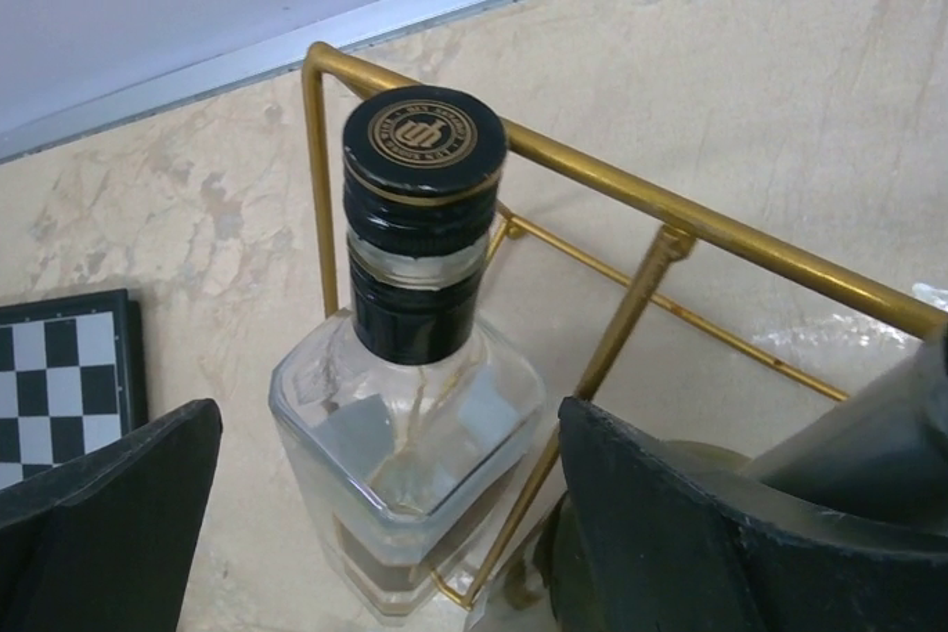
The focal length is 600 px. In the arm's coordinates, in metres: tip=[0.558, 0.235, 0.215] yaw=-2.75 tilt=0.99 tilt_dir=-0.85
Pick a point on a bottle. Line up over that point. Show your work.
Bottle: pixel (407, 390)
Going straight down, the gripper lands at: (400, 444)
Error right in the image ≈ 0.006 m
Error up in the image ≈ 0.014 m
Image right, in the arm's axes = (cos(yaw), sin(yaw)) = (cos(-2.75), sin(-2.75)) = (-0.924, -0.382)
Image up, in the arm's axes = (-sin(yaw), cos(yaw)) = (0.382, -0.924)
Move = error right × image right + error up × image up = 0.006 × (-0.924, -0.382) + 0.014 × (0.382, -0.924) = (0.000, -0.015) m
Target = tip + move = (0.558, 0.235) + (0.000, -0.015) = (0.558, 0.220) m
Length of the move = √(0.000² + (-0.015)²) = 0.015 m
Already lined up (within 0.02 m)? 0.015 < 0.02, so yes
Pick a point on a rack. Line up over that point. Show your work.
Rack: pixel (696, 224)
Going straight down, the gripper lands at: (400, 444)
Error right in the image ≈ 0.070 m
Error up in the image ≈ 0.040 m
Image right, in the arm's axes = (cos(yaw), sin(yaw)) = (cos(-2.75), sin(-2.75)) = (-0.924, -0.382)
Image up, in the arm's axes = (-sin(yaw), cos(yaw)) = (0.382, -0.924)
Move = error right × image right + error up × image up = 0.070 × (-0.924, -0.382) + 0.040 × (0.382, -0.924) = (-0.049, -0.064) m
Target = tip + move = (0.558, 0.235) + (-0.049, -0.064) = (0.509, 0.171) m
Length of the move = √((-0.049)² + (-0.064)²) = 0.081 m
Already lined up (within 0.02 m)? 0.081 ≥ 0.02, so no
